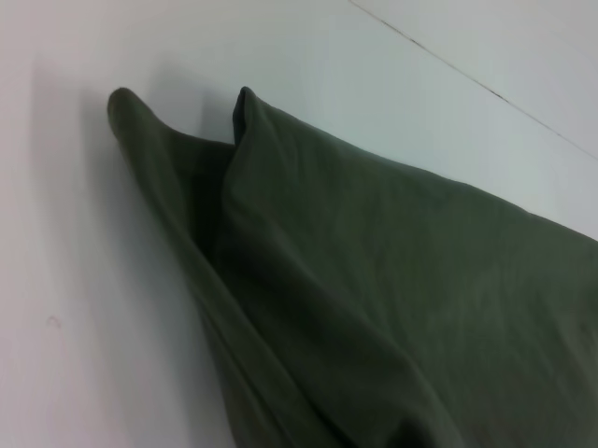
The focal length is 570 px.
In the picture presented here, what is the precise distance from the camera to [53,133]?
20.9 cm

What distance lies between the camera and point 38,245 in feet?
0.633

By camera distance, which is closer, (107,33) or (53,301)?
(53,301)

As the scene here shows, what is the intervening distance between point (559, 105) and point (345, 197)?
15.65 inches

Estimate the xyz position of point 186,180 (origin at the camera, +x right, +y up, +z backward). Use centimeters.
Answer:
(-4.3, 1.9, -23.1)

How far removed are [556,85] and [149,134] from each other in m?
0.494

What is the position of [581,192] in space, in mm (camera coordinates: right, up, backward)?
(269, 32, -535)

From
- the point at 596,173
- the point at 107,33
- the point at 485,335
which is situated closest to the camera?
the point at 107,33

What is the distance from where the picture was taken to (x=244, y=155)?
248mm

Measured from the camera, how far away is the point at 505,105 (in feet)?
1.580

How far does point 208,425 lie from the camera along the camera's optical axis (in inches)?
8.37

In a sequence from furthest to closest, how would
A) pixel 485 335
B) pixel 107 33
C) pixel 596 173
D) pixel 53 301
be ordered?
pixel 596 173
pixel 485 335
pixel 107 33
pixel 53 301

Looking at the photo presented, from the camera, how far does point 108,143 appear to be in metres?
0.222

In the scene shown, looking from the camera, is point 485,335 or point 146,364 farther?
point 485,335

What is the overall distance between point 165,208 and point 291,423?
0.090 m

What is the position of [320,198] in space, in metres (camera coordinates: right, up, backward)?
(0.012, 0.013, -0.256)

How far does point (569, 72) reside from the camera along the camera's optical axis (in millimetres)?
622

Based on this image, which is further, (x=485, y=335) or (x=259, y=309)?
(x=485, y=335)

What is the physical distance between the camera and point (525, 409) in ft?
1.016

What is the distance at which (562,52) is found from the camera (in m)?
0.626

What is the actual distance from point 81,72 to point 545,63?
0.499 meters

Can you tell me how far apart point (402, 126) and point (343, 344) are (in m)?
0.190
